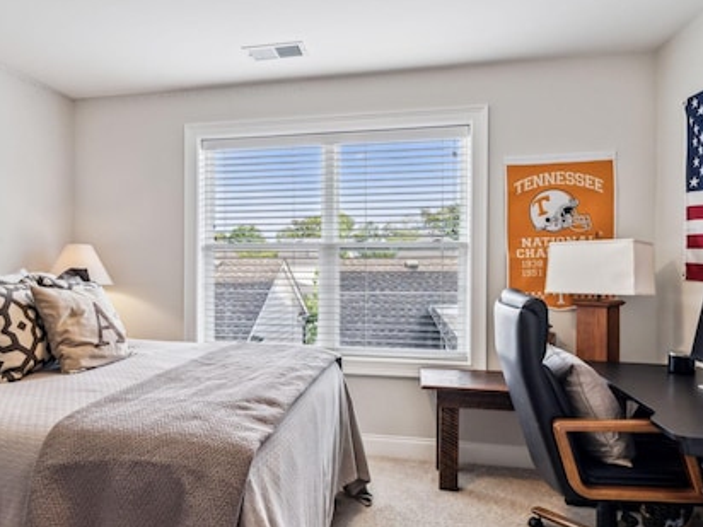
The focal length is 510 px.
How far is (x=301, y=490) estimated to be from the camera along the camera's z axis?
160cm

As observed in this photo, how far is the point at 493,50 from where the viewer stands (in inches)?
121

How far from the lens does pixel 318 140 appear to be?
3.47 meters

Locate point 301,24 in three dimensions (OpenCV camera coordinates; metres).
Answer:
(-0.27, -1.24, 2.66)

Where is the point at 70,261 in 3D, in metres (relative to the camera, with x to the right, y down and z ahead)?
(-1.87, -0.01, 3.19)

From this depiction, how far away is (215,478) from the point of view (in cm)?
121

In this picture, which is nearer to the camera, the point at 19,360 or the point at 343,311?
the point at 19,360

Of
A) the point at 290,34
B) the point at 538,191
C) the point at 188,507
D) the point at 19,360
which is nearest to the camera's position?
the point at 188,507

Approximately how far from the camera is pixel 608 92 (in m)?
3.22

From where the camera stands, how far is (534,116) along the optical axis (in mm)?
3275

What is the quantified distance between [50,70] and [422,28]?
232cm

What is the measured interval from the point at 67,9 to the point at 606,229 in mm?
3178

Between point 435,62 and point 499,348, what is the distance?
1875 millimetres

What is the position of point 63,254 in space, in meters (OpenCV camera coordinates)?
(-1.94, -0.06, 3.23)

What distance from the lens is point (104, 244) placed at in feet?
11.9

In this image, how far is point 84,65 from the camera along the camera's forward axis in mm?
3039

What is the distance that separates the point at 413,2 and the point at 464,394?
6.57 feet

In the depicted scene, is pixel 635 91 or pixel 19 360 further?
pixel 635 91

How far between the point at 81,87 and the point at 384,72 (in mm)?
2107

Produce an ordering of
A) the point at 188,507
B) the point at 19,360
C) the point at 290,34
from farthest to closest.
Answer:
the point at 290,34 > the point at 19,360 > the point at 188,507

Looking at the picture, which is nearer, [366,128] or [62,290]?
[62,290]

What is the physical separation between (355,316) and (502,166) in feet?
4.37

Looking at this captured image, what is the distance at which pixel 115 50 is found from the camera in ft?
9.34
